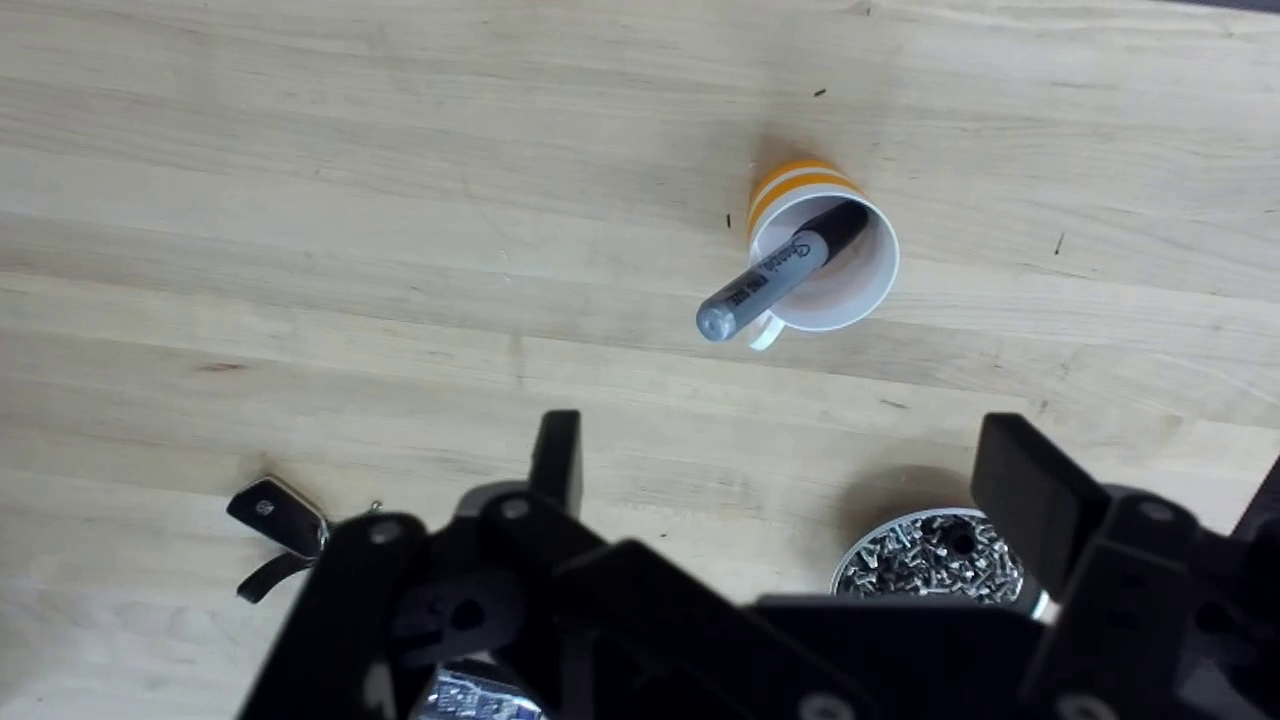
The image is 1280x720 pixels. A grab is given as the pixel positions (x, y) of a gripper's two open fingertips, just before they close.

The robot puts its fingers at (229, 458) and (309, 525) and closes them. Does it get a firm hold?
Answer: No

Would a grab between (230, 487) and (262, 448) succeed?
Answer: No

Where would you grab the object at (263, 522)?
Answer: [[230, 477], [330, 542]]

